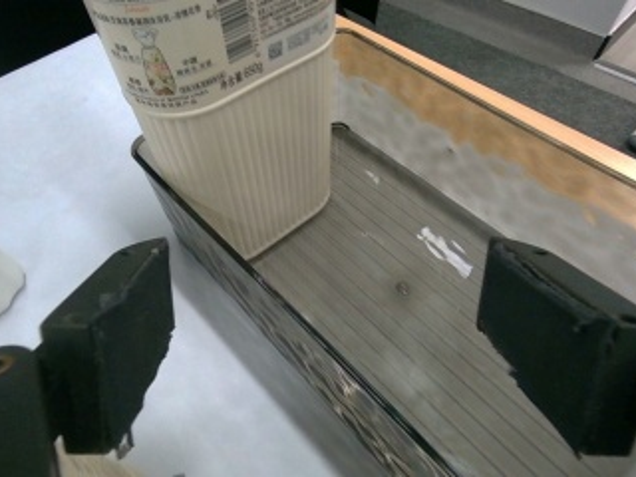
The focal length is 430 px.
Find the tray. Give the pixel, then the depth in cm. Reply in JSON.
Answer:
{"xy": [386, 299], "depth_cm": 24.8}

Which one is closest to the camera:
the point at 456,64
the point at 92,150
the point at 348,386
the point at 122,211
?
the point at 348,386

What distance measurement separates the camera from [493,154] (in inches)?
9.50

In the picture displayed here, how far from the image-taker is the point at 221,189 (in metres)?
0.20

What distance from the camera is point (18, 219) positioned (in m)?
0.28

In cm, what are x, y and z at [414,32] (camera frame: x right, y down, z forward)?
(33.5, -72.0, 153.1)

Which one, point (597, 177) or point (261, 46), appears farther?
point (597, 177)

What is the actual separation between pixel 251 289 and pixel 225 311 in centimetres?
6.7

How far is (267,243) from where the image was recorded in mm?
257

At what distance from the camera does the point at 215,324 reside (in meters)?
0.24

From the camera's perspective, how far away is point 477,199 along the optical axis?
271 millimetres

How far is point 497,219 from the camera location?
10.56 inches

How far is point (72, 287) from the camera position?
10.00 inches

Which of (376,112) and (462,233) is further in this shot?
(376,112)

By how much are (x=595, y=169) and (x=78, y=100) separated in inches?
14.69

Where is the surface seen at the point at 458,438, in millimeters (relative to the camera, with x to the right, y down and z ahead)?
(66, 94, 207)

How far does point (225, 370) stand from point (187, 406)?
0.03 metres

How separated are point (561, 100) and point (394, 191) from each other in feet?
4.16
